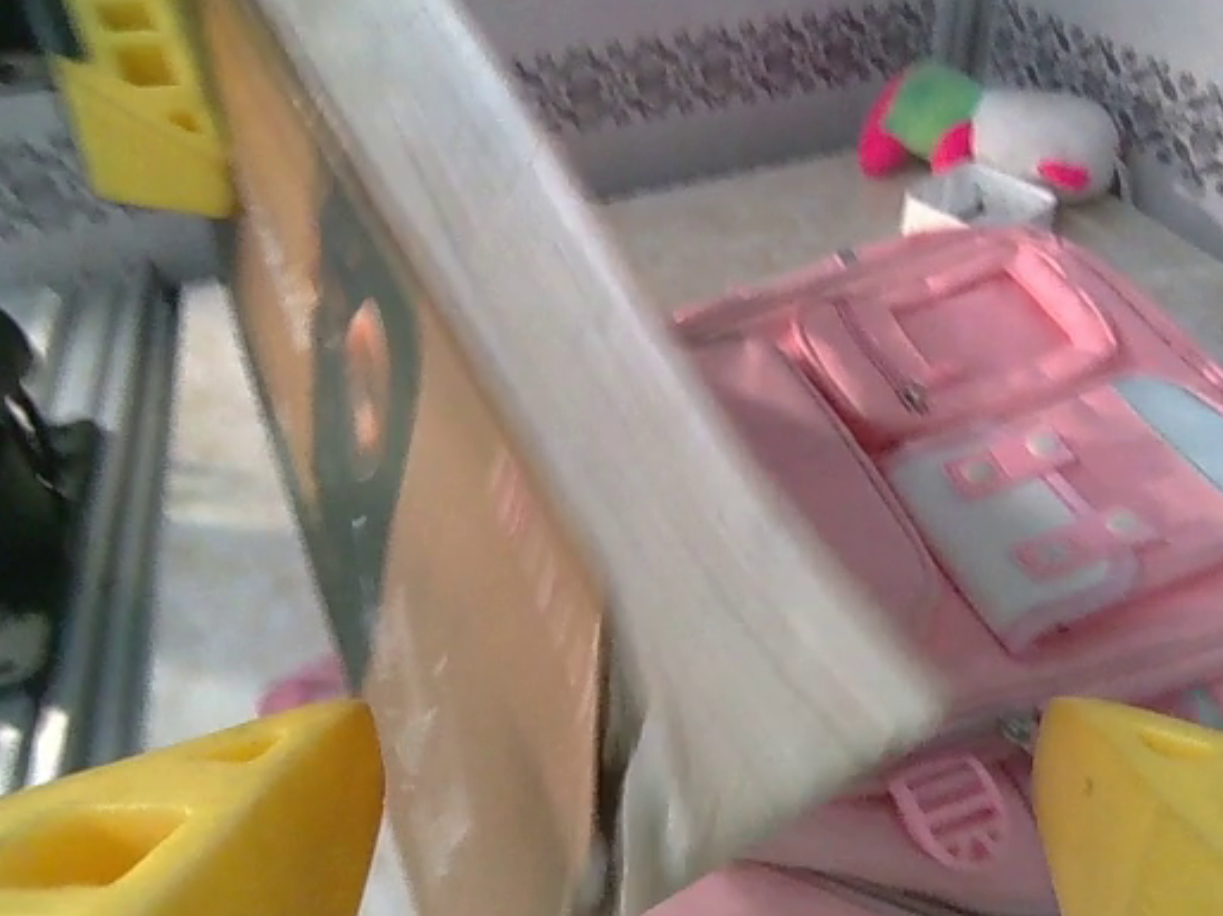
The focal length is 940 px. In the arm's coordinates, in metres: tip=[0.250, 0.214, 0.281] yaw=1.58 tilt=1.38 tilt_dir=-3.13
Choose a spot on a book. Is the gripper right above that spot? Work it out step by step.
Book: pixel (657, 529)
Where the gripper would land: (711, 749)
Gap right in the image ~ -0.004 m
Gap up in the image ~ 0.009 m
Image right, in the arm's axes = (cos(yaw), sin(yaw)) = (cos(1.58), sin(1.58)) = (-0.009, 1.000)
Image up, in the arm's axes = (-sin(yaw), cos(yaw)) = (-1.000, -0.009)
Move = gap right * image right + gap up * image up = -0.004 * (-0.009, 1.000) + 0.009 * (-1.000, -0.009) = (-0.009, -0.004) m
Goal = tip + move = (0.250, 0.214) + (-0.009, -0.004) = (0.241, 0.210) m
Length of the move = sqrt((-0.009)**2 + (-0.004)**2) = 0.010 m
Lined up (within 0.02 m)? 0.010 < 0.02, so yes
